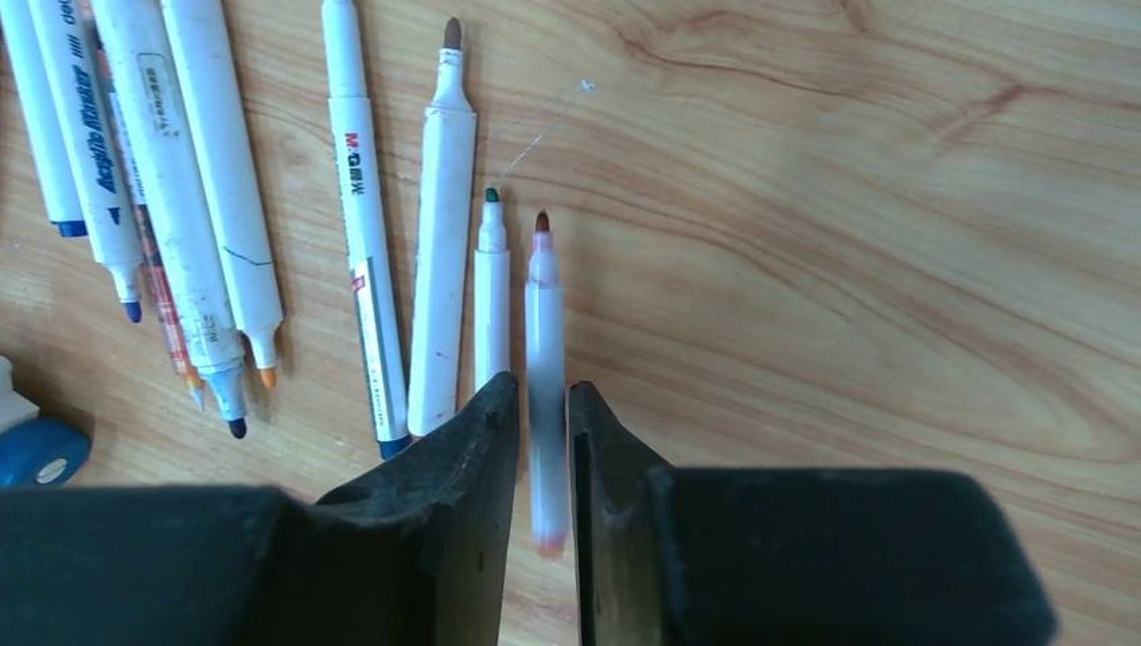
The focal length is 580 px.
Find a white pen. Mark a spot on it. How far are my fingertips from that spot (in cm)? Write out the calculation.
Where the fingertips would meet: at (541, 389), depth ≈ 14.9 cm
White pen: at (450, 117), depth ≈ 13.6 cm
Forward = object depth − fingertip depth = 13.6 − 14.9 = -1.3 cm
Right of the fingertips ≈ -2.1 cm
Down from the fingertips ≈ -6.6 cm
Distance = √(forward² + right² + down²) = √((-1.3)² + (-2.1)² + (-6.6)²) = 7.0 cm
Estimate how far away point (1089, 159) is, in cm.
11.9
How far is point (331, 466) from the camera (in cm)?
18.5
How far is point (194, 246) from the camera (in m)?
0.159
